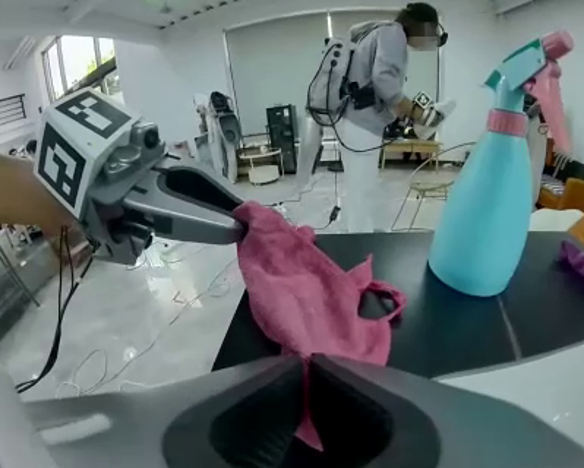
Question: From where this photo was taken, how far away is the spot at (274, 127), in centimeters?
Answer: 332.5 centimeters

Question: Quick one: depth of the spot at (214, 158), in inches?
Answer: 133.5 inches

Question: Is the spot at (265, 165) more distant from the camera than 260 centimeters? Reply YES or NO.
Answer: YES

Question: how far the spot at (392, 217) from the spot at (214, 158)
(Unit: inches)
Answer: 110.6 inches

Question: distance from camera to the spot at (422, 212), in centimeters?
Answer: 199.7 centimeters

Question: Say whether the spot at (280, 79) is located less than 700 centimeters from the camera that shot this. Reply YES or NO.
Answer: YES

